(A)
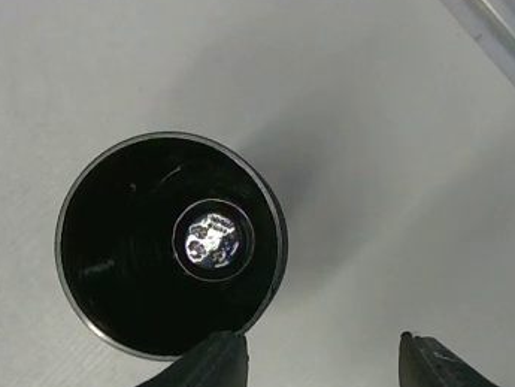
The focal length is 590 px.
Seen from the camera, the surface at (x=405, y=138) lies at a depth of 34.9 centimetres.
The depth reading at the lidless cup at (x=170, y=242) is 32.5 centimetres.
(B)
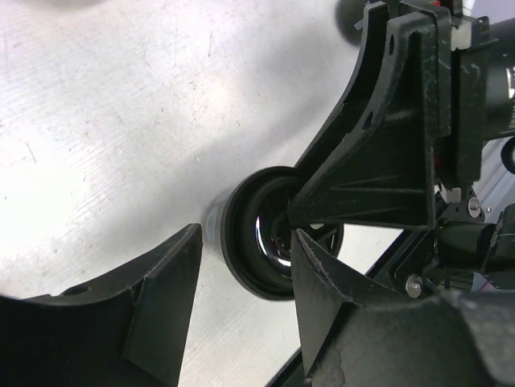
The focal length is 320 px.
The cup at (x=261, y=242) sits 19.0 centimetres from the camera.
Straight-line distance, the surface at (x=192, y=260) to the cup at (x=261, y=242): 6.6 centimetres.
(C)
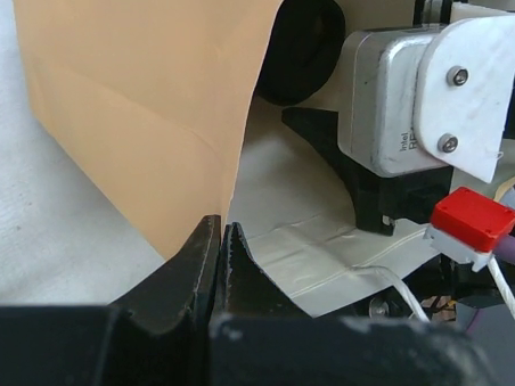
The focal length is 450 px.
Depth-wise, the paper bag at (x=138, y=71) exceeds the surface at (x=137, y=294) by 8.4 centimetres.
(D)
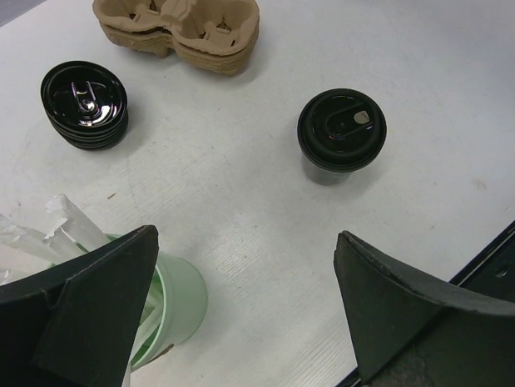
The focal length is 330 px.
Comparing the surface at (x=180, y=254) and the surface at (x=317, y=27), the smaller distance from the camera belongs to the surface at (x=180, y=254).
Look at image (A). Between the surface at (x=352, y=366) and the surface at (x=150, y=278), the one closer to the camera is the surface at (x=150, y=278).
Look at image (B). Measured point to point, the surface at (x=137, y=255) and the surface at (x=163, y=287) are 18.4 centimetres apart.
